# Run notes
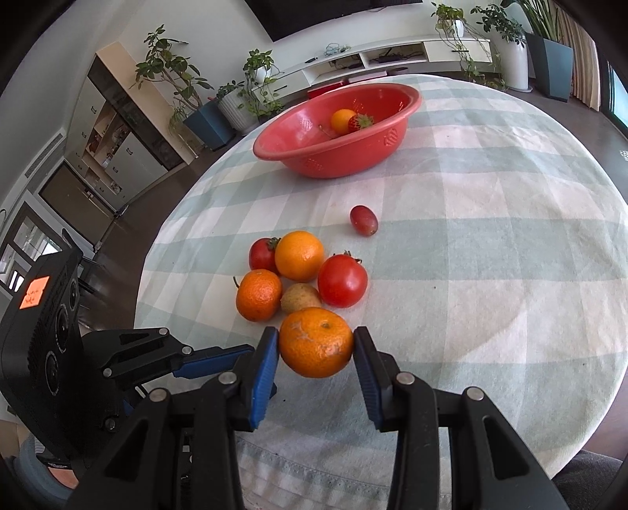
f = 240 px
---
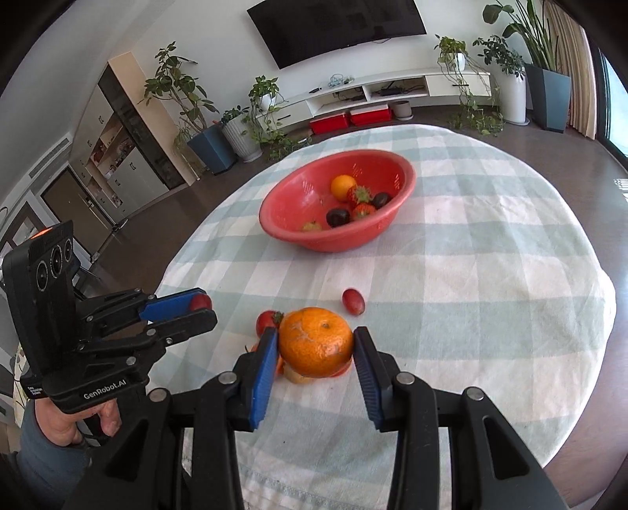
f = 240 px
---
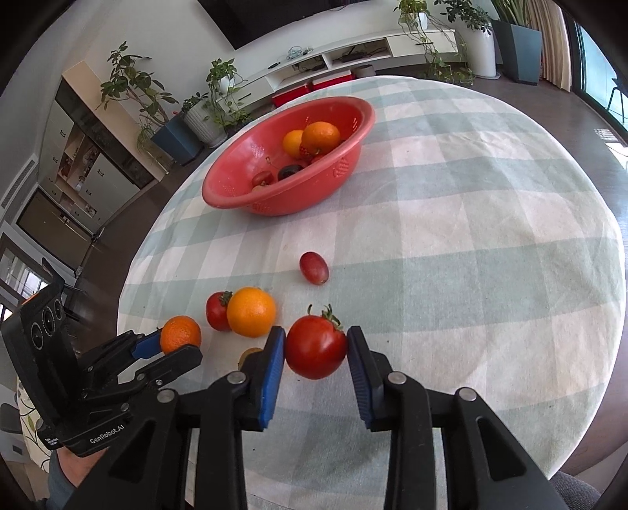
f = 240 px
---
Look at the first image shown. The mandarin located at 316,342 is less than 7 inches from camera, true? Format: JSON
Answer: {"value": true}
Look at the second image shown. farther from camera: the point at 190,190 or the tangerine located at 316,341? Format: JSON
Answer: {"value": "point at 190,190"}
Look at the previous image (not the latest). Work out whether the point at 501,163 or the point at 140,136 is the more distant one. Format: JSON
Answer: {"value": "point at 140,136"}
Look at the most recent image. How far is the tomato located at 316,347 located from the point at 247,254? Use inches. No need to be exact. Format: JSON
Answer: {"value_in": 6}
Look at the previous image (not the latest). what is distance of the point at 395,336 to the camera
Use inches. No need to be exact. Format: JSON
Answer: {"value_in": 8}
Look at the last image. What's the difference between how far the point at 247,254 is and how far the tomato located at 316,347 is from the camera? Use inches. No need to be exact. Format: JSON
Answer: {"value_in": 5}
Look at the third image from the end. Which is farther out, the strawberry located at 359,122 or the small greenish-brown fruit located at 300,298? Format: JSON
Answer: {"value": "strawberry"}
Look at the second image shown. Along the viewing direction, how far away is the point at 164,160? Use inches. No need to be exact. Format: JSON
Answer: {"value_in": 99}
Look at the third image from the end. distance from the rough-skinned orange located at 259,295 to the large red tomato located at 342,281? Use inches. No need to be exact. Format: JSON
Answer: {"value_in": 2}
